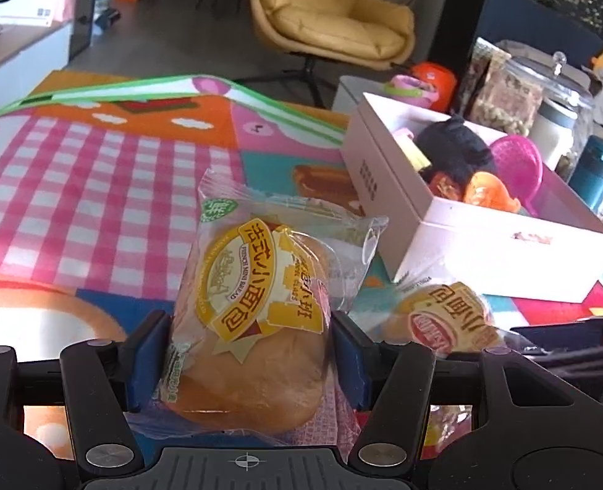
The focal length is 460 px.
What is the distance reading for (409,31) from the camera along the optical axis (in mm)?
1876

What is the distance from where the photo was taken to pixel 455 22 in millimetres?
2235

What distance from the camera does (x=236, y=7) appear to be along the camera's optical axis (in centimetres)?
363.9

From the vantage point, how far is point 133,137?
14.74 inches

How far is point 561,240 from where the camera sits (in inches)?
12.11

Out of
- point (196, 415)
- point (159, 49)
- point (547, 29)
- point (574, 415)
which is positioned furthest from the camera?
point (159, 49)

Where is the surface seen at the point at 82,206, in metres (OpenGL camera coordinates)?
(-0.141, 0.024, -0.275)

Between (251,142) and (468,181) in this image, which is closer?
(468,181)

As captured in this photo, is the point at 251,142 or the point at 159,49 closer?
the point at 251,142

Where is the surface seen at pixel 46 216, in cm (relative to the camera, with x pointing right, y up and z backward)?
(-15.6, 1.6, -25.4)

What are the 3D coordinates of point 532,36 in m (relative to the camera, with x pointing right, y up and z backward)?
(1.280, 1.074, -2.083)

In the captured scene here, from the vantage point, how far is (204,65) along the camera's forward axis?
2.355 m

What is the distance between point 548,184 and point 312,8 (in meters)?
1.927

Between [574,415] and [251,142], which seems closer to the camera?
[574,415]

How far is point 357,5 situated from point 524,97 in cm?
157.2

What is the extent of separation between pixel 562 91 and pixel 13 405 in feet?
3.092

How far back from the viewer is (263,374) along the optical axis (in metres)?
0.121

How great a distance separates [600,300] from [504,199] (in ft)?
0.507

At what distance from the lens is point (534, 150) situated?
16.29 inches

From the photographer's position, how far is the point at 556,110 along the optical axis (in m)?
0.622

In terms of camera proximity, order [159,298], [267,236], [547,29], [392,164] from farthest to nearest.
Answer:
[547,29] → [392,164] → [159,298] → [267,236]

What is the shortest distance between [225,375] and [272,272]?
33mm

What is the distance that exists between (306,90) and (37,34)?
1.375 meters
